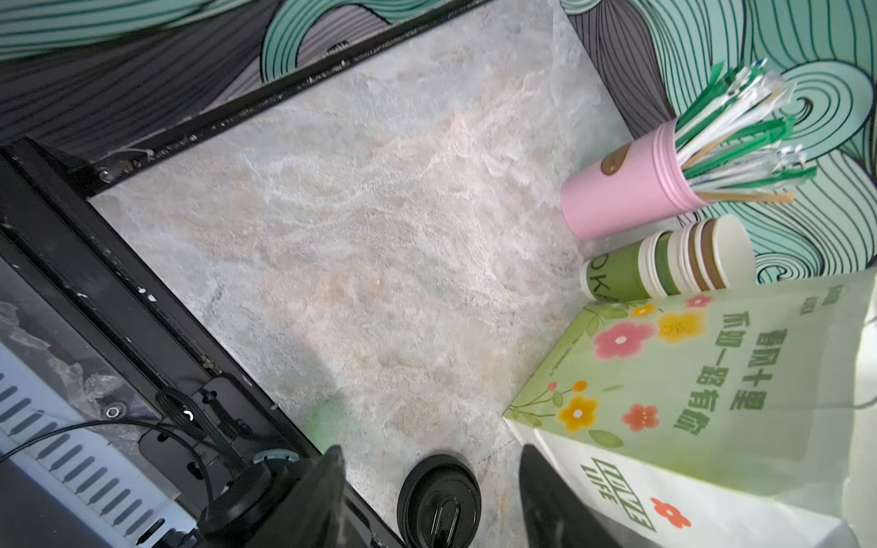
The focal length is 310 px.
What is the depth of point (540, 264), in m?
0.439
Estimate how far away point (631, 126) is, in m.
0.618
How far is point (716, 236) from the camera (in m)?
0.320
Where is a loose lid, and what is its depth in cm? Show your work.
Pixel: (439, 503)
Edge pixels: (398, 500), (481, 500)
Span in the image = 481 - 398 = 83 px
Real span: about 8.5 cm
Depth = focal length * real span / span in the image = 310 * 8.5 / 83 = 31.7 cm
